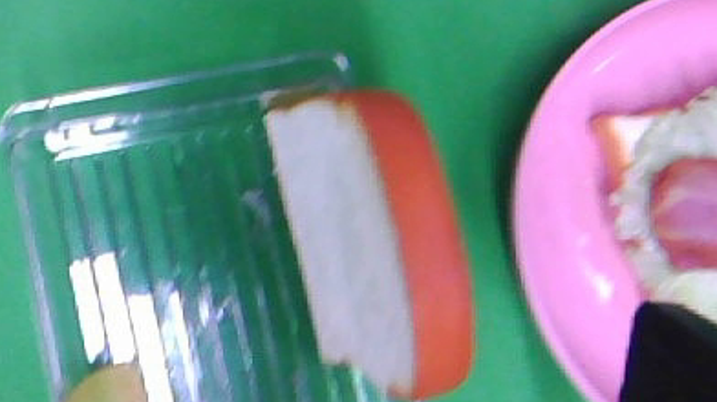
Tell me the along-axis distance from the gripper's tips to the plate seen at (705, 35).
27.6 centimeters
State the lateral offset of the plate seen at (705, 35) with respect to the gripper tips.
right 19.5 centimeters
